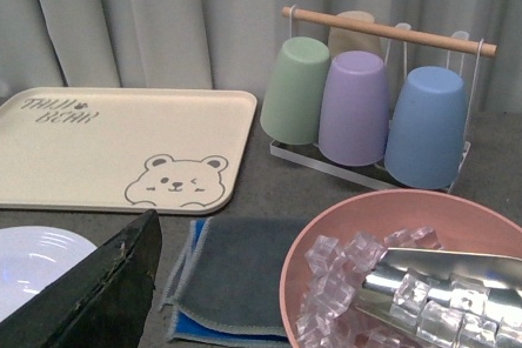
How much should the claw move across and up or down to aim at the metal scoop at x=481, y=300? Right 11.0 cm, down 19.2 cm.
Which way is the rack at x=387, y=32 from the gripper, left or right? Right.
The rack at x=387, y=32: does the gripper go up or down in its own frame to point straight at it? Down.
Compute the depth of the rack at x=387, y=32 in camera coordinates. 51.6 cm.
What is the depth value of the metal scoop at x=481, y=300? 31.1 cm.
